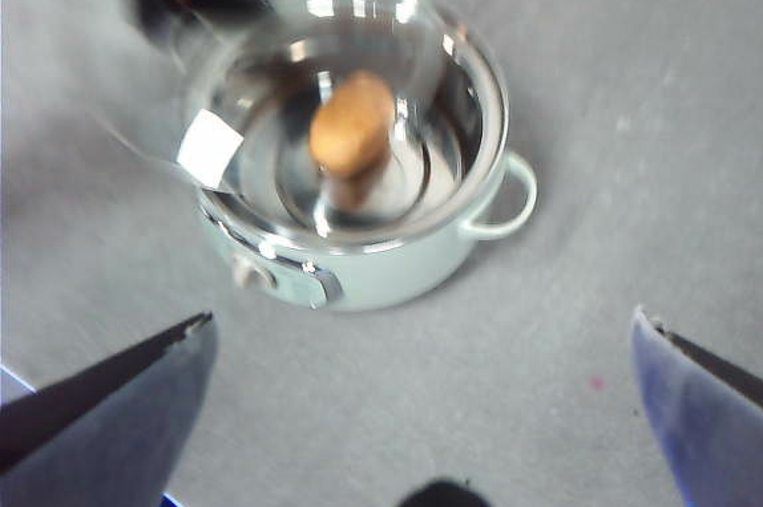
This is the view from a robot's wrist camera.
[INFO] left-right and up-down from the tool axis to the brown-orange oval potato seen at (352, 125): Left by 6.3cm, down by 3.2cm
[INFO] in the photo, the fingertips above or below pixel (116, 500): Above
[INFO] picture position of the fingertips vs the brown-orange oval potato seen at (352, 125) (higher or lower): Lower
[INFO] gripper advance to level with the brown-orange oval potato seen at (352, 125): 34.1cm
